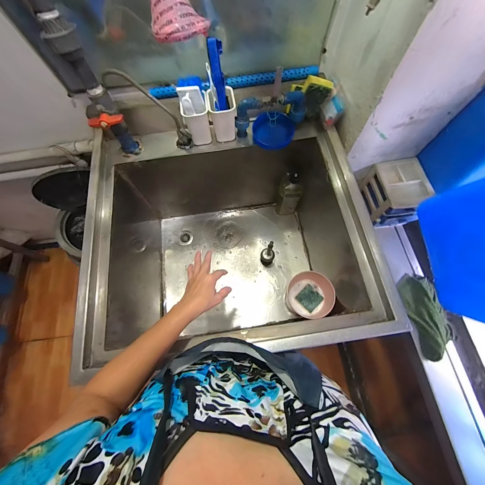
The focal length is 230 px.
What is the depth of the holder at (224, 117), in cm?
65.9
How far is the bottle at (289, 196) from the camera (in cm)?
93.2
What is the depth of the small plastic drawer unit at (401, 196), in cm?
75.9
